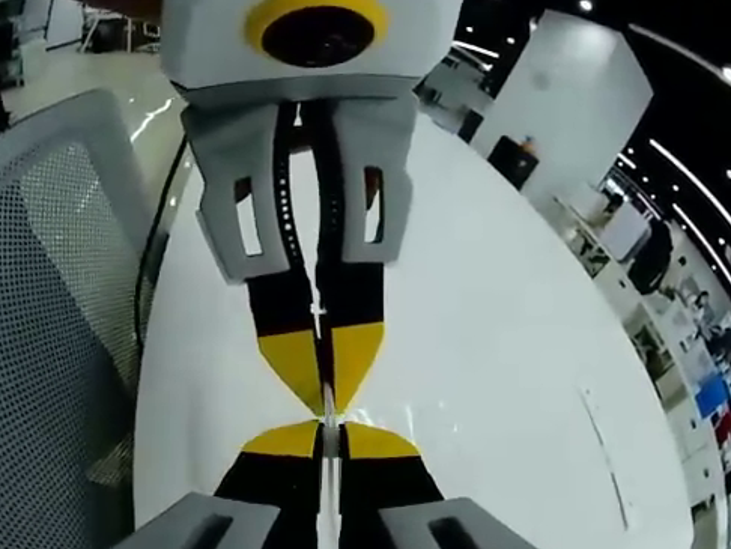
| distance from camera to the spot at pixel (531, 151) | 202.5 centimeters. |
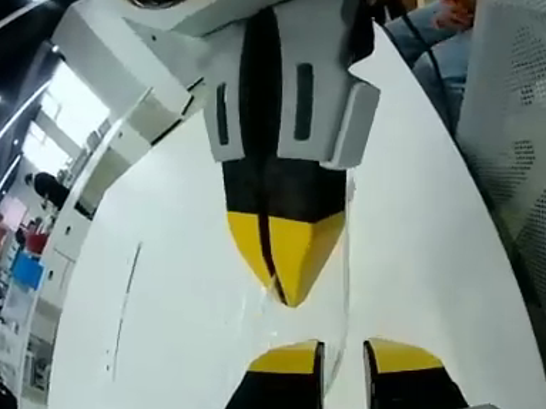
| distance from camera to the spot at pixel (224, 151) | 12.5 centimeters. |
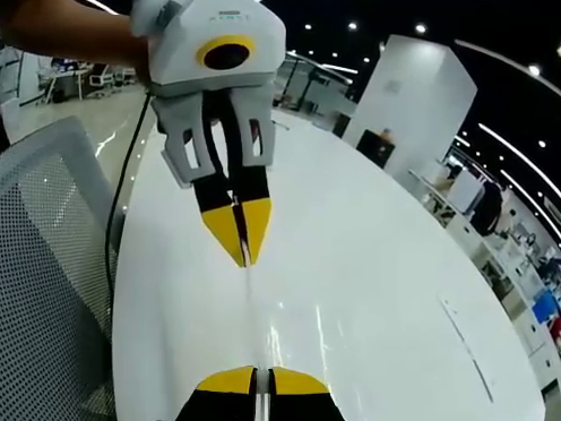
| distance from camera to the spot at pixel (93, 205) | 25.6 centimeters. |
